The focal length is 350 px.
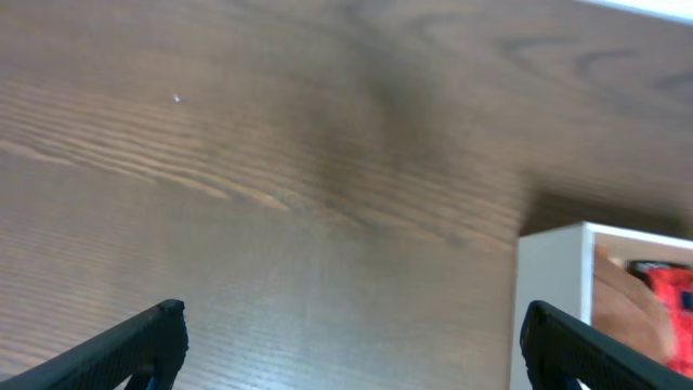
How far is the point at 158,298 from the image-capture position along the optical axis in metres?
0.32

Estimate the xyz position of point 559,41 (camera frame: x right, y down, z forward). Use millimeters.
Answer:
(257, -189, 427)

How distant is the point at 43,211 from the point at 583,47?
62.1 centimetres

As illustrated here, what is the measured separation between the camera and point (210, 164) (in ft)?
1.17

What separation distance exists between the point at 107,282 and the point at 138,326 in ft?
1.01

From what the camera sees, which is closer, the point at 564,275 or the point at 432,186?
the point at 564,275

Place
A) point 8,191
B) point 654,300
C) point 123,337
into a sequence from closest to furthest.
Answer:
1. point 123,337
2. point 654,300
3. point 8,191

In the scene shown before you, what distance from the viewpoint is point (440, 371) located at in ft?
1.08

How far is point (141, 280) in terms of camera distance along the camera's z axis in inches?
12.84

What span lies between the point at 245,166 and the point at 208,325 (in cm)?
15.6

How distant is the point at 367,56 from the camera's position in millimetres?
402

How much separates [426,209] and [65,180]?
360 millimetres

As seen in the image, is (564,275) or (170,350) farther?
(564,275)

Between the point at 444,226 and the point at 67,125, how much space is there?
0.40 m

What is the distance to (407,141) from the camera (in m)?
0.38

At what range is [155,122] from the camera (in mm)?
364

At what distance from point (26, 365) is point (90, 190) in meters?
0.16

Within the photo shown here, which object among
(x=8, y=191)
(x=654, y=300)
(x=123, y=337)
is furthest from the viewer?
(x=8, y=191)

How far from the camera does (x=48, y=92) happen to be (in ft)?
1.19

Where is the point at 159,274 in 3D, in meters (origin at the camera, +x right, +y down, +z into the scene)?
(-0.178, 0.074, 0.328)

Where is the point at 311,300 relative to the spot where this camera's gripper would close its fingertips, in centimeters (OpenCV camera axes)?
(-3.5, 6.6, 23.9)

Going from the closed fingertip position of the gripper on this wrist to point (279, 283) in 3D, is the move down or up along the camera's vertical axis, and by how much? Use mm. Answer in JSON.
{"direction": "down", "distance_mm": 50}

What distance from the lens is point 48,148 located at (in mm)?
348

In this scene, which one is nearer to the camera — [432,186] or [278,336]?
[278,336]

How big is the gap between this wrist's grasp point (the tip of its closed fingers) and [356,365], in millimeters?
260

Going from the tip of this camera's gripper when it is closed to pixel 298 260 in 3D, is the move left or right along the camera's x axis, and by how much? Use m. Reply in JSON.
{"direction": "left", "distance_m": 0.049}

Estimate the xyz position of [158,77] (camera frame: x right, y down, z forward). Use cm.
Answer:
(-20.6, -12.7, 37.6)
